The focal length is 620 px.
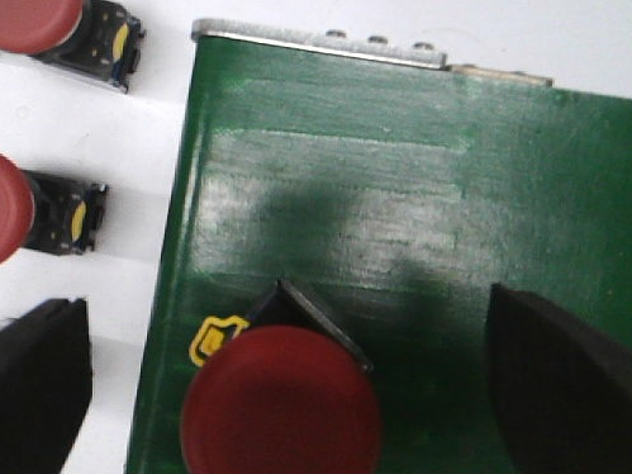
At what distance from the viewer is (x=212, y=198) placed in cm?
19.3

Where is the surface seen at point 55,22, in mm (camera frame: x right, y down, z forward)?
(-81, -66, 186)

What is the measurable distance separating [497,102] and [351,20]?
9.5cm

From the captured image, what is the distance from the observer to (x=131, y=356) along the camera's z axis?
0.264 m

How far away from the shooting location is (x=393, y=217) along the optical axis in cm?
19.2

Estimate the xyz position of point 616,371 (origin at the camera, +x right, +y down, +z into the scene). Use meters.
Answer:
(0.038, 0.017, 0.082)

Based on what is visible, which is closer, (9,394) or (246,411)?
(9,394)

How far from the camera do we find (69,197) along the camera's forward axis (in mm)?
222

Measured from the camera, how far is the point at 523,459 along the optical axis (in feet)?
0.340

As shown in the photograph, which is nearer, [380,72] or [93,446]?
[380,72]

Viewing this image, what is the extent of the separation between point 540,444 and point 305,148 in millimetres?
116

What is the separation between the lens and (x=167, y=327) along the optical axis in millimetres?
195

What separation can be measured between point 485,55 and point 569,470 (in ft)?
0.668

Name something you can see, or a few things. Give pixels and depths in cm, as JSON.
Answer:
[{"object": "green belt", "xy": [450, 208], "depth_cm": 19.2}, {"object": "big red button", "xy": [281, 427], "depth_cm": 12.3}]

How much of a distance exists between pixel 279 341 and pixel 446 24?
18.4 cm

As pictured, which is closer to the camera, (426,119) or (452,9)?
(426,119)

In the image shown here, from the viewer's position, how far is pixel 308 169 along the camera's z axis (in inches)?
7.55

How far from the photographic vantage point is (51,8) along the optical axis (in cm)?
18.5
